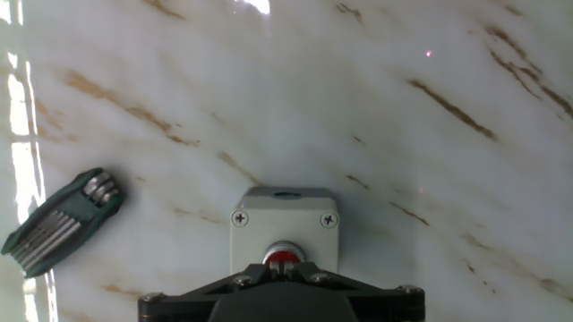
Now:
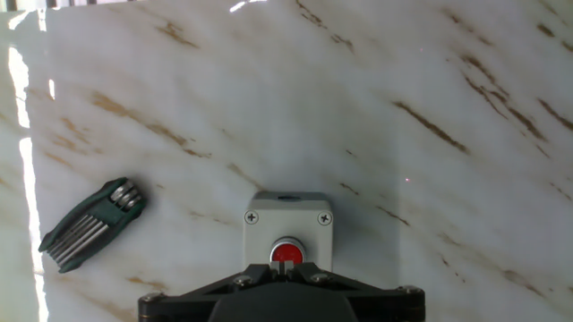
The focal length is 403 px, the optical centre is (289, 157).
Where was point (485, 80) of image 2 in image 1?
[514, 56]
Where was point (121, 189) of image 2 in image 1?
[95, 180]
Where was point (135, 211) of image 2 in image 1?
[111, 207]
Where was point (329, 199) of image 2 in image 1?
[334, 196]
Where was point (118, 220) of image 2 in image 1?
[92, 217]
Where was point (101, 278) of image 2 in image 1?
[73, 285]
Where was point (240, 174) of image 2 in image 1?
[232, 165]
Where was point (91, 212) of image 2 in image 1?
[62, 208]
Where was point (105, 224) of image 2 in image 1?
[77, 221]
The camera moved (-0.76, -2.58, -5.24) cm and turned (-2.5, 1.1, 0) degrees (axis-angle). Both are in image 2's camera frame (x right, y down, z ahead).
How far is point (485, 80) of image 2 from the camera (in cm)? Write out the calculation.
In image 1: (514, 56)
Lens distortion: small
With the camera's turn undone = (514, 56) rotated by (2.5, -1.1, 0) degrees = (507, 38)
Parallax in y = 38 - 80 = -42 px
Pixels from centre = 38 - 157 = -119 px
Depth = (focal length × move down - pixels from centre × move ahead) / parallax = (403 × (-2.58) - (-119) × (-5.24)) / (-42) = (-1039.74 - 623.56) / (-42) = -1663.3 / (-42) = 39.6 cm
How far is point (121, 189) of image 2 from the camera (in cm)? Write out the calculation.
In image 1: (95, 180)
Lens distortion: small
With the camera's turn undone = (95, 180) rotated by (2.5, -1.1, 0) degrees = (86, 163)
Parallax in x = 86 - 121 = -35 px
Pixels from centre = 86 - 289 = -203 px
Depth = (focal length × move right - pixels from centre × move ahead) / parallax = (403 × (-0.76) - (-203) × (-5.24)) / (-35) = (-306.28 - 1063.72) / (-35) = -1370 / (-35) = 39.1 cm
